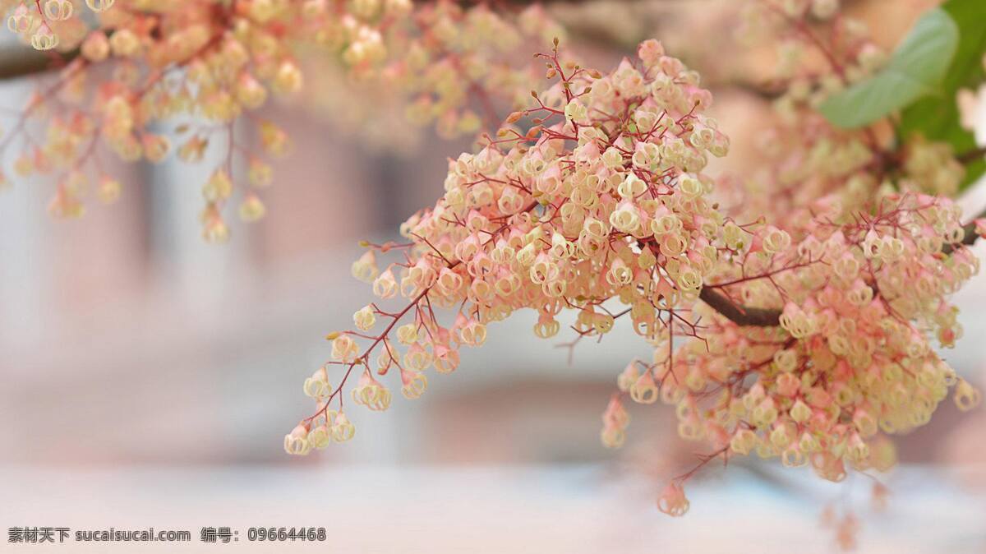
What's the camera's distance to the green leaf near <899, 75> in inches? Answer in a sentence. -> The distance between the lens and the green leaf near <899, 75> is 21.1 in.
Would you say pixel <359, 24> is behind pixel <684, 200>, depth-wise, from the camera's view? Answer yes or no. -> Yes
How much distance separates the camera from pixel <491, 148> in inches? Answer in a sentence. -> In camera coordinates, pixel <491, 148> has a depth of 16.8 in.
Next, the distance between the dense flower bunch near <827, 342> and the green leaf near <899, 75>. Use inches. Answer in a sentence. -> The segment joining the dense flower bunch near <827, 342> and the green leaf near <899, 75> has a length of 5.1 in.
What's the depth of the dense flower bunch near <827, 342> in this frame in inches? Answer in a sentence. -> Relative to the camera, the dense flower bunch near <827, 342> sits at a depth of 17.9 in.
